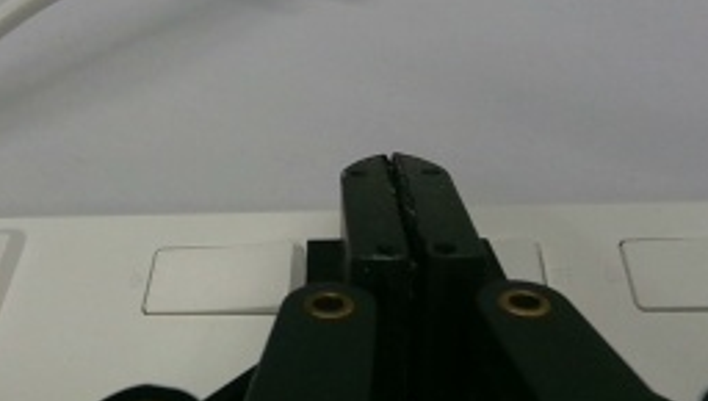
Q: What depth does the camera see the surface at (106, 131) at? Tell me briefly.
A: The surface at (106, 131) appears at a camera distance of 16.8 centimeters.
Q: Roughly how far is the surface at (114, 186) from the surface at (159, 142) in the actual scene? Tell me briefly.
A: The 3D distance between the surface at (114, 186) and the surface at (159, 142) comes to 1.7 centimeters.
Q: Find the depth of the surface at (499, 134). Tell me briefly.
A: The surface at (499, 134) is at a depth of 15.8 centimeters.
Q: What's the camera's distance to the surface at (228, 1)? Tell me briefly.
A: Measured from the camera, the surface at (228, 1) is 19.6 centimeters away.
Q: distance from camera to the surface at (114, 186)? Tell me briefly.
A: Relative to the camera, the surface at (114, 186) sits at a depth of 15.7 centimeters.
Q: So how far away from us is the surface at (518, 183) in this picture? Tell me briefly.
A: The distance from the camera to the surface at (518, 183) is 14.8 centimeters.
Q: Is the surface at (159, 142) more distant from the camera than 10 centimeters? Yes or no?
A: yes
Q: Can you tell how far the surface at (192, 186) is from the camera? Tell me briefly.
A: Relative to the camera, the surface at (192, 186) sits at a depth of 15.5 centimeters.
